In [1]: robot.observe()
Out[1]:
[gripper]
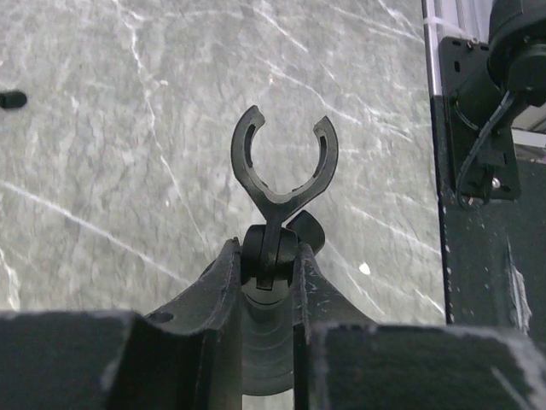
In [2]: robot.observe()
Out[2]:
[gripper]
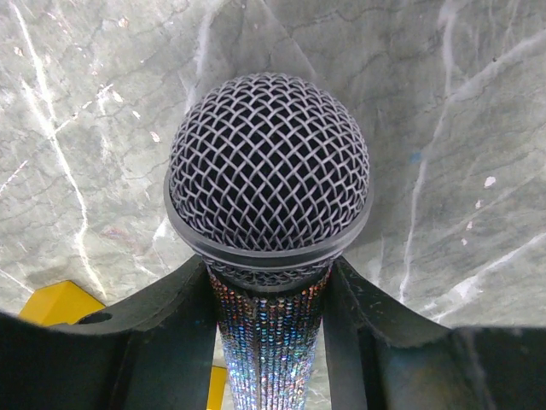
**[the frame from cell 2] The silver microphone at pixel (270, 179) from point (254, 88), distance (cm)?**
The silver microphone at pixel (270, 179) and point (254, 88) are 2.3 cm apart.

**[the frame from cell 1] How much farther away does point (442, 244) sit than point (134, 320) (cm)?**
Depth-wise, point (442, 244) exceeds point (134, 320) by 29.7 cm.

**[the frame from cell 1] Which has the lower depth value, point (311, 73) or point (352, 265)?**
Weighing point (311, 73) against point (352, 265) for camera distance, the nearer is point (352, 265).

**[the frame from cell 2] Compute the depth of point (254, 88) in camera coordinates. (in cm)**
The camera's distance to point (254, 88) comes out to 8.7 cm.

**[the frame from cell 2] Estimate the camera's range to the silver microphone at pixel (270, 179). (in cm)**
Relative to the camera, the silver microphone at pixel (270, 179) sits at a depth of 7.9 cm.

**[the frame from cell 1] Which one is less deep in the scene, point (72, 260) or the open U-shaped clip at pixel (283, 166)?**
Of point (72, 260) and the open U-shaped clip at pixel (283, 166), the camera is closer to point (72, 260).

